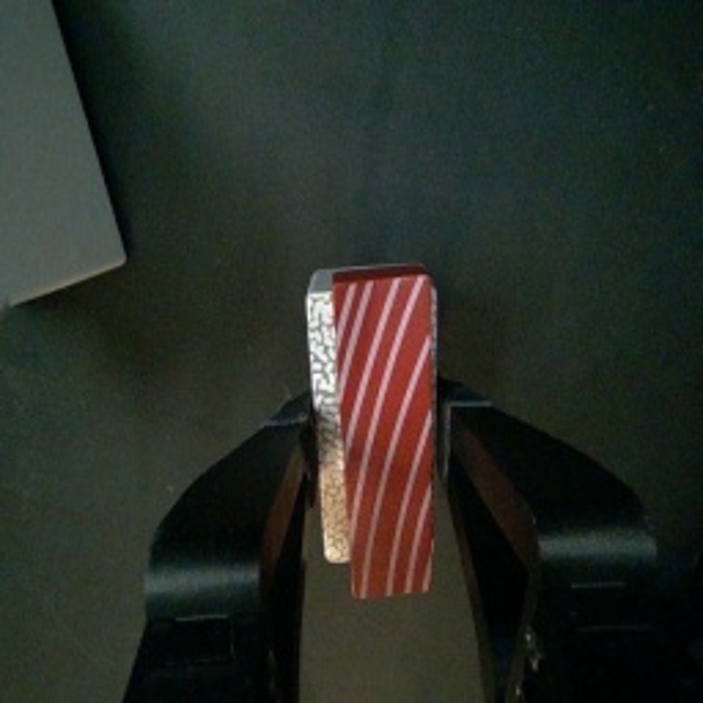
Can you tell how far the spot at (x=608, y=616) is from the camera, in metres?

0.069 m.

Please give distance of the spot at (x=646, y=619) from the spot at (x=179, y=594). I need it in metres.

0.076 m.

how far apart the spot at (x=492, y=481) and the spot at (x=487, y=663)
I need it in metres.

0.038 m.

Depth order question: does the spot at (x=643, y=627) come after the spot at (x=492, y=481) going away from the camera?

Nope.

